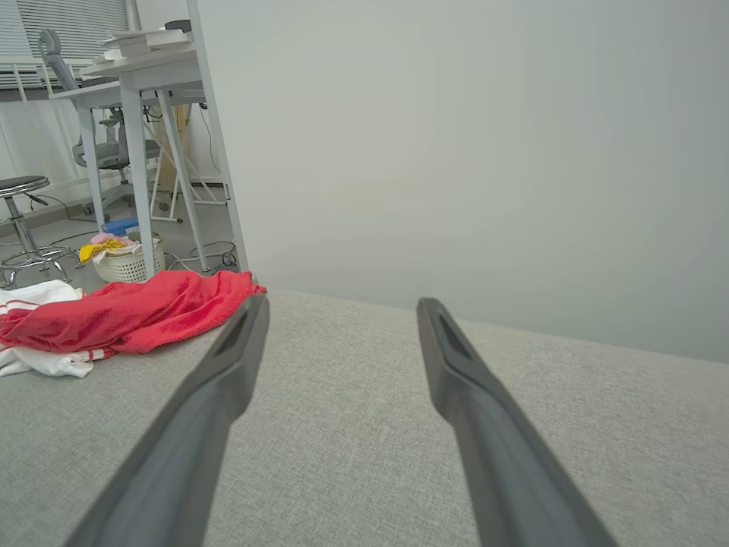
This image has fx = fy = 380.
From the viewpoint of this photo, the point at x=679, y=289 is 53.4 centimetres away.
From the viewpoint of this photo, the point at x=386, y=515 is 22.3 centimetres away.
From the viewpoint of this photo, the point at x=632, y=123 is 48.0 centimetres away.
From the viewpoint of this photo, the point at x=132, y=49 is 84.7 centimetres away.
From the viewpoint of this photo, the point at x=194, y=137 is 284.6 centimetres away.
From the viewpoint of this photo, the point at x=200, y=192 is 288.8 centimetres away.
